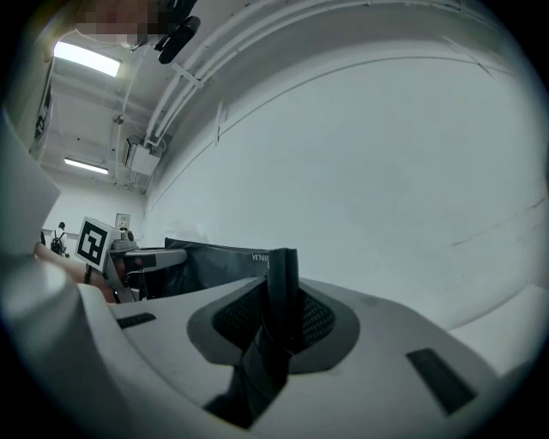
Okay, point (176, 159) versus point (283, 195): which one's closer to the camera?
point (283, 195)
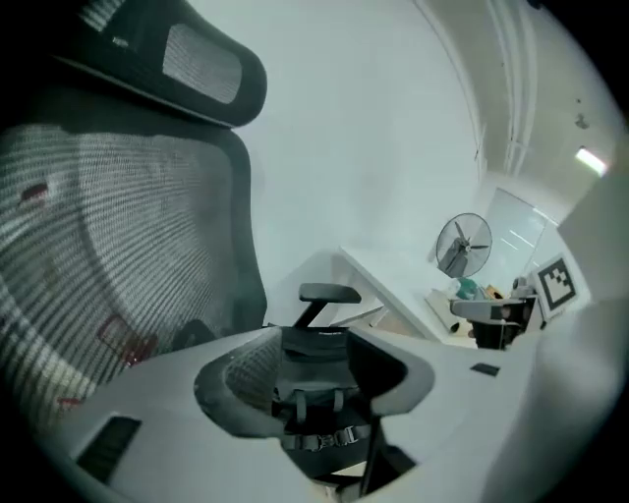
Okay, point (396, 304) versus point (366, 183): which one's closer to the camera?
point (396, 304)
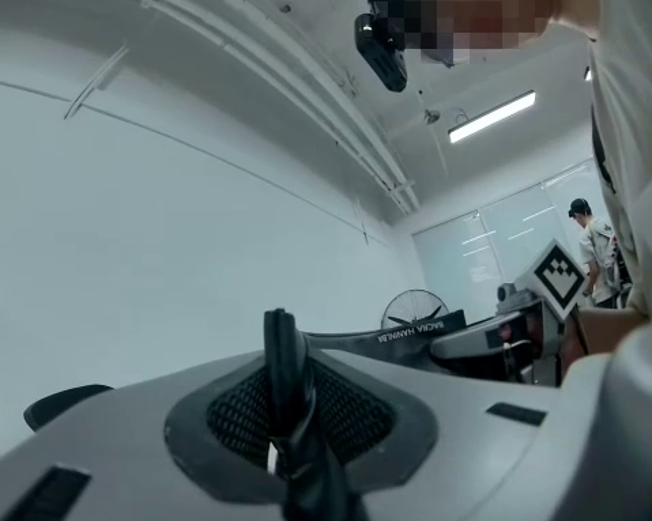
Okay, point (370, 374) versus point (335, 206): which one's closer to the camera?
point (370, 374)
